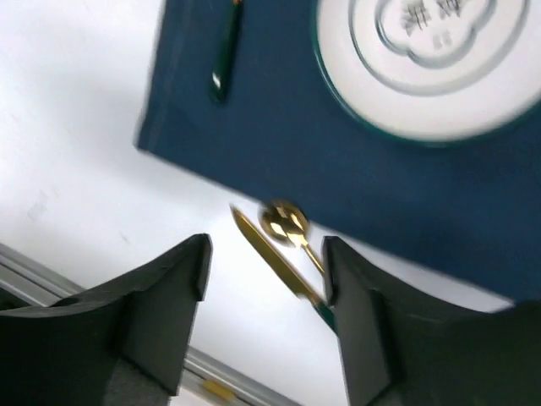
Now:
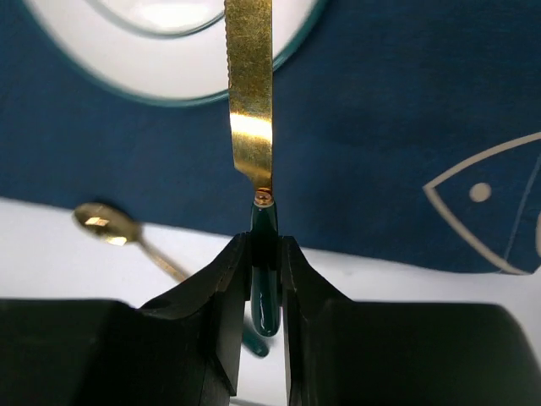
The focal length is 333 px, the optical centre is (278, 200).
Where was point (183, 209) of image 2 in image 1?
[362, 222]
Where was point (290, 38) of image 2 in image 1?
[510, 111]
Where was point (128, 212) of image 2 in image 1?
[310, 214]
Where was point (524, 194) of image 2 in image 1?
out of view
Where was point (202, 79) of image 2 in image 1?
[424, 125]
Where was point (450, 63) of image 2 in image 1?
out of view
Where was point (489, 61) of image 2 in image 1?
out of view
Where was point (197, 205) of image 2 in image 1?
[375, 222]
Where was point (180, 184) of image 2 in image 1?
[367, 201]
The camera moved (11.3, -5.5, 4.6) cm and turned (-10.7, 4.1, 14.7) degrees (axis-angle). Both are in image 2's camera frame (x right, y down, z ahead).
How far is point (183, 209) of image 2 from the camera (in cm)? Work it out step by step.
Match in image 1: (362, 222)
Lens distortion: small
Corrected for the turn = (362, 222) rotated by (10.7, -4.1, -14.7) degrees = (333, 141)
Shift in x = 333 − 183 = 150 px
Pixels from centre = 333 − 278 = 55 px
Depth = (focal length × move right − pixels from centre × move ahead) ÷ shift = (333 × 11.3 − 55 × 4.6) ÷ 150 = (3762.9 − 253) ÷ 150 = 3509.9 ÷ 150 = 23.4 cm
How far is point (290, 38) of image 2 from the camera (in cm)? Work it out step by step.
Match in image 1: (510, 111)
Lens distortion: small
Corrected for the turn = (510, 111) rotated by (10.7, -4.1, -14.7) degrees = (456, -11)
Shift in x = 456 − 290 = 166 px
Pixels from centre = 456 − 278 = 178 px
Depth = (focal length × move right − pixels from centre × move ahead) ÷ shift = (333 × 11.3 − 178 × 4.6) ÷ 166 = (3762.9 − 818.8) ÷ 166 = 2944.1 ÷ 166 = 17.7 cm
